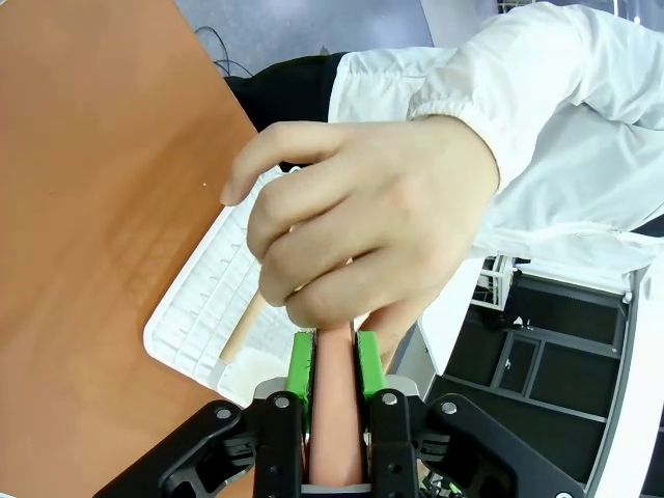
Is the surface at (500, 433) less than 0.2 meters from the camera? yep
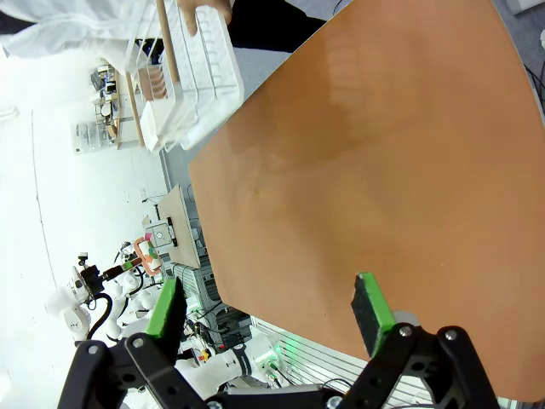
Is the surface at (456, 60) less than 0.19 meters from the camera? nope
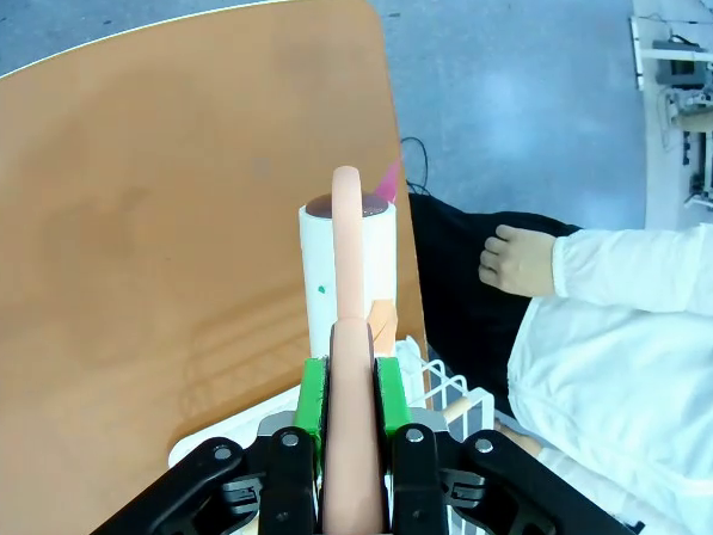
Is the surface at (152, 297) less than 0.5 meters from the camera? yep
